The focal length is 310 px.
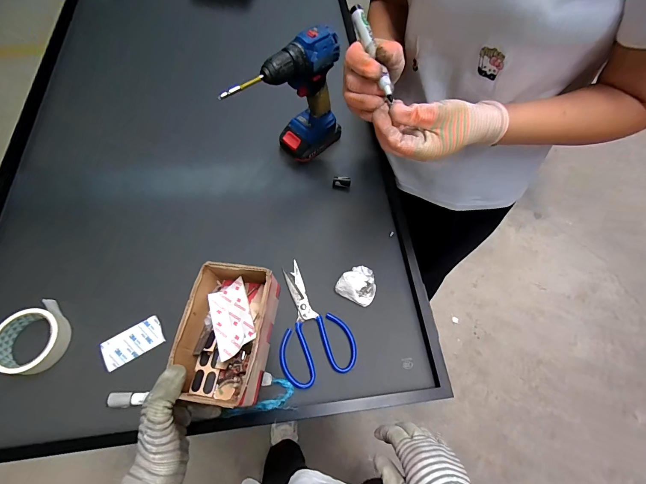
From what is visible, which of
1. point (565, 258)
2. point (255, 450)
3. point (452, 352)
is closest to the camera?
point (255, 450)

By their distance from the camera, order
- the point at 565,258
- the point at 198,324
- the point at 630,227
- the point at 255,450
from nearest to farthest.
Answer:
the point at 198,324
the point at 255,450
the point at 565,258
the point at 630,227

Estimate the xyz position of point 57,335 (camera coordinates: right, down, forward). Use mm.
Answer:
(-405, 142, 476)

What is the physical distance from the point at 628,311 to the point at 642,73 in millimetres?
1555

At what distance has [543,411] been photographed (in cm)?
128.1

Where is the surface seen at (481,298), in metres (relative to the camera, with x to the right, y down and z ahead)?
(0.744, 0.265, 1.471)

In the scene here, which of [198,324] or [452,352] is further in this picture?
[452,352]

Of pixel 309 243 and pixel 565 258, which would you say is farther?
pixel 565 258

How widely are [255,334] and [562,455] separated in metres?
1.532

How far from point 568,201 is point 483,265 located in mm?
662

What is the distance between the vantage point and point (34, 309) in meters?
0.484

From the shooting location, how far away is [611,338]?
1.383m

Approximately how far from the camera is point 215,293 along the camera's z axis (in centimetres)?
38.9

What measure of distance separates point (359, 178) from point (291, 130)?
0.170 metres

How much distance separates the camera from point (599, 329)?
1406 millimetres

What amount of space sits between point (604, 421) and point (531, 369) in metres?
0.316

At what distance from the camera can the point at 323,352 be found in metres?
0.494

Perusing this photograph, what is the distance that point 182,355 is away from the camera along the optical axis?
34.2 centimetres

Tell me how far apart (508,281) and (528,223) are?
364 millimetres

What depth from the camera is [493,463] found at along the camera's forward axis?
1.195 meters

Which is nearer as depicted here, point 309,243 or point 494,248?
point 309,243

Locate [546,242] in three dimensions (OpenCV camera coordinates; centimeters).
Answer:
(112.2, 0.3, 156.5)

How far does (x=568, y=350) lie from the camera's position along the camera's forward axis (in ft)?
4.323
